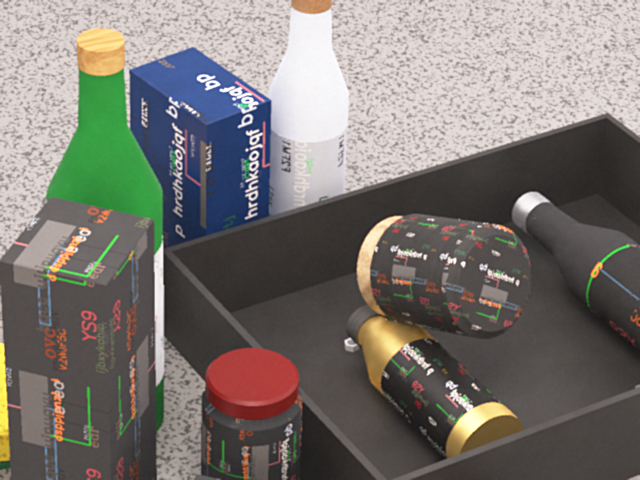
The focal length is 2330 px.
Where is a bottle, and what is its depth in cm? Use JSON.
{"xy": [307, 114], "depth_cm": 170.9}
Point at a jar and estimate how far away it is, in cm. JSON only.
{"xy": [251, 417], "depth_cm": 147.5}
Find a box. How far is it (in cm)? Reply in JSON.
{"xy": [202, 143], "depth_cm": 166.0}
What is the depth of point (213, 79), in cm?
169.8
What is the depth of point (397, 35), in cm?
209.3
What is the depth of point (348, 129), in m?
1.958
